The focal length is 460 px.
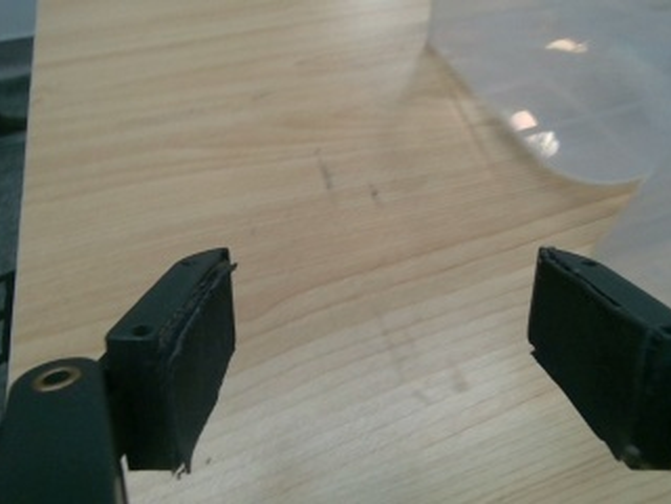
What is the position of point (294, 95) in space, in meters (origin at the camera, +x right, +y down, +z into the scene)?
(-0.025, -0.094, 0.274)

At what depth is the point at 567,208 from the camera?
22.8cm

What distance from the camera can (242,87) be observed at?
0.277 m

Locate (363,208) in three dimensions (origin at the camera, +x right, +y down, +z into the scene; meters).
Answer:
(0.014, -0.021, 0.228)

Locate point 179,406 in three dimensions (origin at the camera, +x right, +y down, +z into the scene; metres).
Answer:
(-0.025, 0.025, 0.073)

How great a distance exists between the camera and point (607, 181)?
23.9 cm

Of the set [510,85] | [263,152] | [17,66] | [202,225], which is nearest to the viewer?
[202,225]

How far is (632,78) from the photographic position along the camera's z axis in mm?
288

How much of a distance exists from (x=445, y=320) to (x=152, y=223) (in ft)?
0.478

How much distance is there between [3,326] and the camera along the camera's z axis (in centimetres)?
75.6

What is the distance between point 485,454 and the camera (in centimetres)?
16.5

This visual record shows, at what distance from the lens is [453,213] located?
0.226m

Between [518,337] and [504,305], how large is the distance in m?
0.015

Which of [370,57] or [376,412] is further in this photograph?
[370,57]

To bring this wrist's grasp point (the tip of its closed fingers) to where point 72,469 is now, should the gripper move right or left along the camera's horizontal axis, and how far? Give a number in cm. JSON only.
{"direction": "left", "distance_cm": 4.0}

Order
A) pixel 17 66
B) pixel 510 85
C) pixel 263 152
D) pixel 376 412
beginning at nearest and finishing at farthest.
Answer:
pixel 376 412 → pixel 263 152 → pixel 510 85 → pixel 17 66

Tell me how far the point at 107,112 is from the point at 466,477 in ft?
0.861

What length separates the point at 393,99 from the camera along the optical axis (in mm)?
273

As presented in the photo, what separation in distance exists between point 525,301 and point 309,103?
164 millimetres

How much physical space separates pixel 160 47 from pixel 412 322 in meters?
0.245

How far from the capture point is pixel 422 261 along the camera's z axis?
0.211 meters

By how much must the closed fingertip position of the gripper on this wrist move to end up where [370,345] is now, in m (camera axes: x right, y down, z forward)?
(0.005, 0.031, 0.075)

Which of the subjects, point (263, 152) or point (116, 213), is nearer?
point (116, 213)

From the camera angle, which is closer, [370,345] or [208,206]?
[370,345]

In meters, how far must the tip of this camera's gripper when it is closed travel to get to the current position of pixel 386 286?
0.091

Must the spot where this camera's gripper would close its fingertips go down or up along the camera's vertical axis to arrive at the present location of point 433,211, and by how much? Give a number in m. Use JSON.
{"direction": "up", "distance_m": 0.028}

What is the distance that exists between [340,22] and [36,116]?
203 mm
